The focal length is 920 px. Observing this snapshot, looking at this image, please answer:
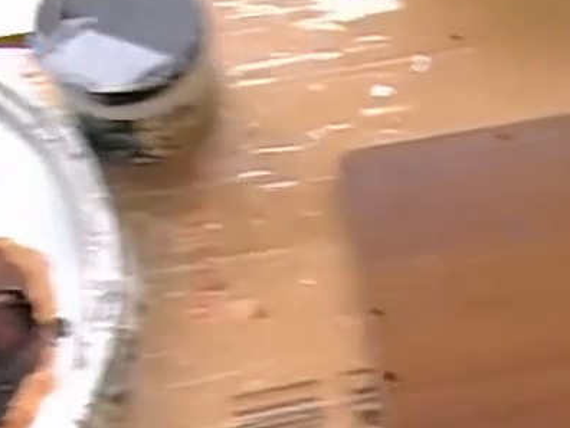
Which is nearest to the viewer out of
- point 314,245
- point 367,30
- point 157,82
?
point 157,82

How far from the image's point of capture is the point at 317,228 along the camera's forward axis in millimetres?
477

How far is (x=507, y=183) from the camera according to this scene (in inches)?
18.48

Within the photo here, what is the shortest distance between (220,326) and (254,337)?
1.7cm

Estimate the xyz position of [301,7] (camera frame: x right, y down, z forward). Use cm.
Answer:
(1.0, -11.9, 52.8)

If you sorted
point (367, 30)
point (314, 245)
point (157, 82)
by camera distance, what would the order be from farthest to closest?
point (367, 30), point (314, 245), point (157, 82)

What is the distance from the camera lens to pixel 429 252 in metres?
0.462

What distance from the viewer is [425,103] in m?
0.498

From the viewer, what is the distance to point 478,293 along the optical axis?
460 mm

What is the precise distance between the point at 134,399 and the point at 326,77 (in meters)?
0.201

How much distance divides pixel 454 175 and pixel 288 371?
130mm

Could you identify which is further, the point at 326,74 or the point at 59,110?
the point at 326,74

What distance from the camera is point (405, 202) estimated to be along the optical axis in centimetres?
46.7

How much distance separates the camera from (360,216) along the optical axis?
465 millimetres

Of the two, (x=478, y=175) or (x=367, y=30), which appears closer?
(x=478, y=175)

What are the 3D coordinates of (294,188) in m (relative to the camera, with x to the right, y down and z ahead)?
(0.006, -0.014, 0.486)

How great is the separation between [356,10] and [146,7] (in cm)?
14.0

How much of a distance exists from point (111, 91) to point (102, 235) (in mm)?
68

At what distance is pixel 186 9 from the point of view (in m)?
0.440

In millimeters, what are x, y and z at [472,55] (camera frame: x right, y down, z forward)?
(106, -89, 508)

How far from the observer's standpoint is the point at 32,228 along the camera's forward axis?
0.462m

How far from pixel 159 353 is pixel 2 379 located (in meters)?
0.071

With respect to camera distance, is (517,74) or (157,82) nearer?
(157,82)
